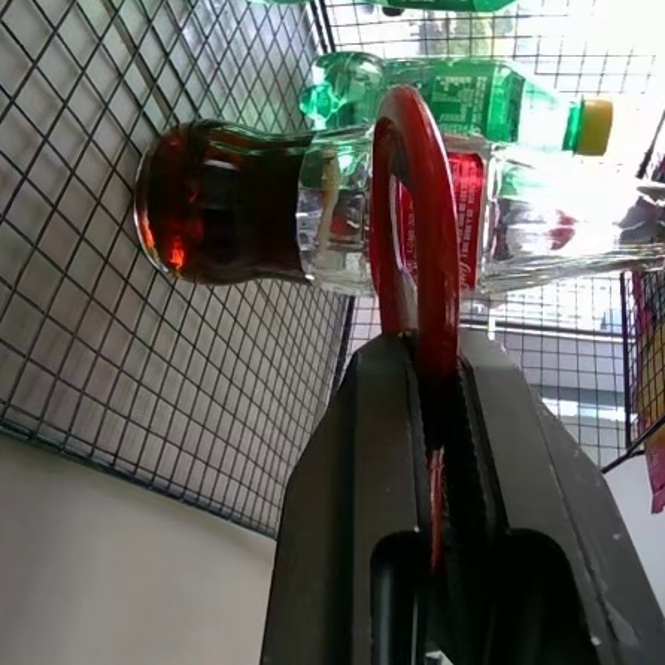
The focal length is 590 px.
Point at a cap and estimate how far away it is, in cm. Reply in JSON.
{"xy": [589, 120], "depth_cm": 28.1}
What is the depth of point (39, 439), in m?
0.155
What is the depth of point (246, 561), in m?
0.295
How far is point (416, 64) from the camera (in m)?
0.292
